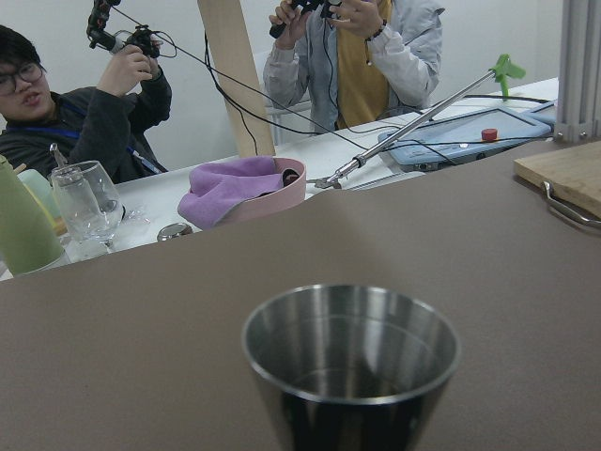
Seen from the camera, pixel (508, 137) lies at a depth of 0.824 m.
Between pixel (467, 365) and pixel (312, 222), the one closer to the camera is pixel (467, 365).
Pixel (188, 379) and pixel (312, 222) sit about 0.240 m from each other.
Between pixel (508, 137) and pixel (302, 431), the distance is 0.810 m.
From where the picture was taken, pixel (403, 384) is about 0.205 m away.
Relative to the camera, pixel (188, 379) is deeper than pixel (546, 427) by 0.084 m.
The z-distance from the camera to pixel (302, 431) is 0.158 m.
